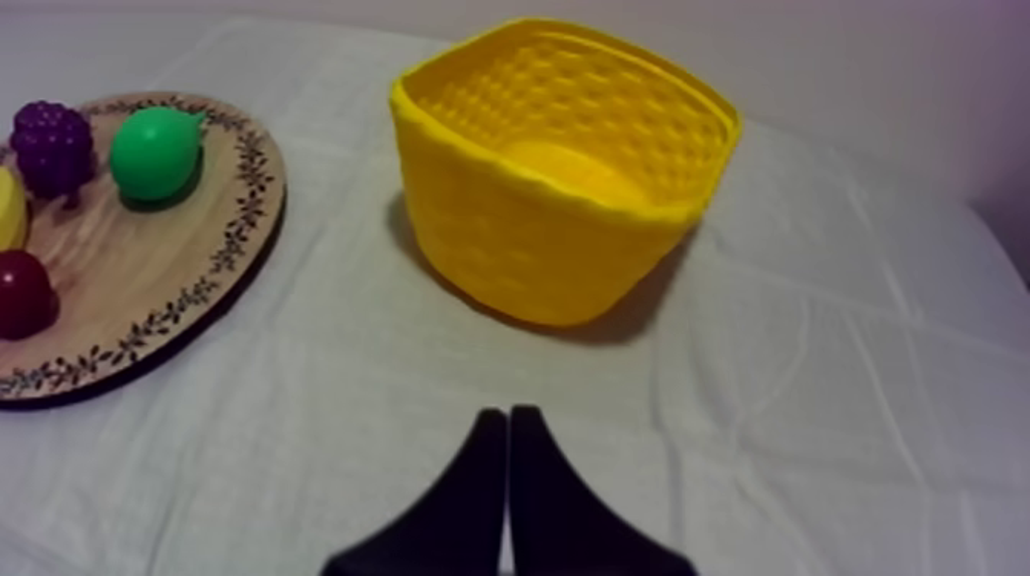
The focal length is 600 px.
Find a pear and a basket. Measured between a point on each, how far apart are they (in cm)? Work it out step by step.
Pear: pixel (155, 152), depth ≈ 31.5 cm
Basket: pixel (521, 230), depth ≈ 29.0 cm
Gap in the image plane ≈ 24.0 cm
Depth gap = 31.5 - 29.0 = 2.5 cm
Distance = √(gap in the image plane² + depth gap²) = √(24.0² + 2.5²) = 24.1 cm
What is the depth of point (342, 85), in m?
0.492
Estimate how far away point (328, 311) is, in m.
0.322
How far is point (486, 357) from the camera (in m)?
0.326
